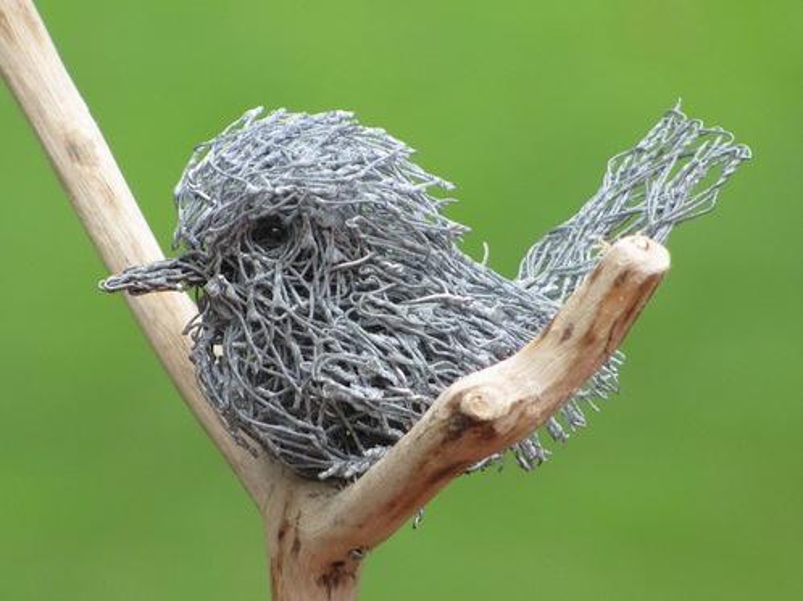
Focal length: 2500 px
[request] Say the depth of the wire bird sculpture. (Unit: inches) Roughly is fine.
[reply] Its depth is about 21 inches.
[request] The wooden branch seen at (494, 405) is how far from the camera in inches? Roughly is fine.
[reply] About 19 inches from the camera.
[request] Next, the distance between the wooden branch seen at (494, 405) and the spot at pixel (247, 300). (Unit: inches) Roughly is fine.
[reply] approx 3 inches
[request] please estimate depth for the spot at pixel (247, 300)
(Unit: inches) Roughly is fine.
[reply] Around 21 inches.
